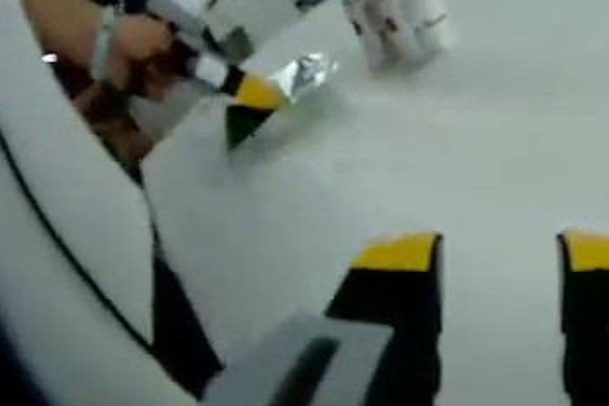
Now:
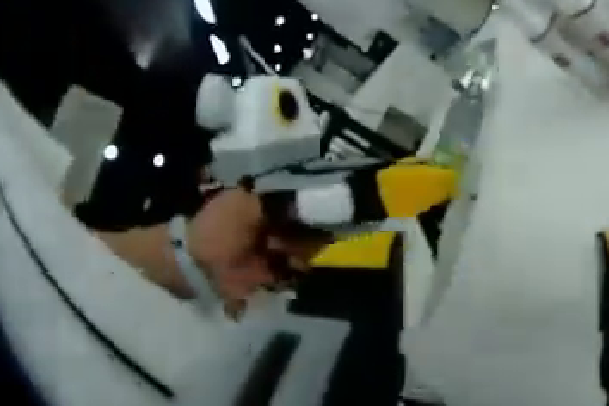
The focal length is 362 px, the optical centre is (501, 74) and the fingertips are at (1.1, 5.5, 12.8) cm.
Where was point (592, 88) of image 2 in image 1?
[370, 59]
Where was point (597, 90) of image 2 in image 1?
[374, 62]
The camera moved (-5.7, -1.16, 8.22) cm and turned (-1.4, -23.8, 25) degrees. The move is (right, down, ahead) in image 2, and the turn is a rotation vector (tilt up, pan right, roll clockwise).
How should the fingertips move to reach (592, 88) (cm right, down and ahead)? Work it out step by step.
Match in image 1: (370, 59)
Lens distortion: too large to triangulate
Depth by eye ≈ 31.7 cm
Right of the camera ≈ 8.2 cm
Down from the camera ≈ 1.2 cm
Offset = (right, down, depth) - fingertips = (8.2, 1.2, 31.7) - (1.1, 5.5, 12.8) = (7.1, -4.3, 18.9) cm
Between the fingers? no
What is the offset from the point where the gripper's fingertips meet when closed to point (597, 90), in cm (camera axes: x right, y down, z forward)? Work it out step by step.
Match in image 1: (374, 62)
Lens distortion: too large to triangulate
Depth by eye ≈ 31.7 cm
Right of the camera ≈ 8.7 cm
Down from the camera ≈ 1.4 cm
Offset = (right, down, depth) - fingertips = (8.7, 1.4, 31.7) - (1.1, 5.5, 12.8) = (7.6, -4.1, 18.9) cm
Between the fingers? no
